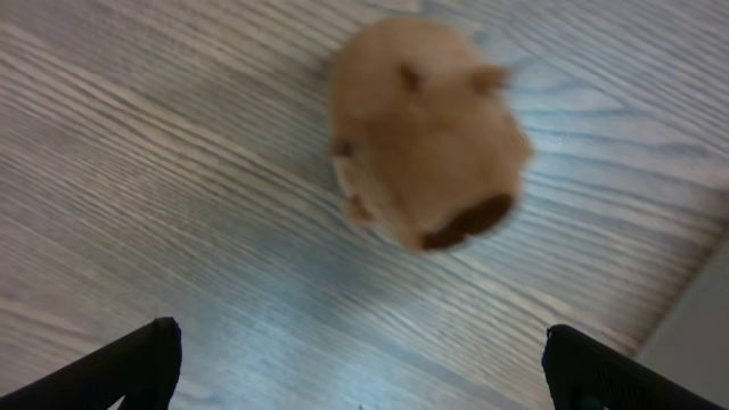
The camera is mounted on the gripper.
What depth does the camera see the point at (499,317) at? Round it. -> 9 in
I'd like to know the distance between the point at (74,169) and the point at (499,317). Round it. -> 11 in
How far apart, point to point, are the point at (209,136) and the point at (597,57)? Round it. -> 9 in
Check whether the distance from the camera to the point at (431,308) exceeds 6.1 in. -> yes
How far back from the lens is the point at (74,169)? Round it. -> 9 in
How far does the point at (188,167) sit from the point at (431,308)? Round it. -> 7 in
From the camera, how far is the point at (597,57)? Round it. -> 8 in
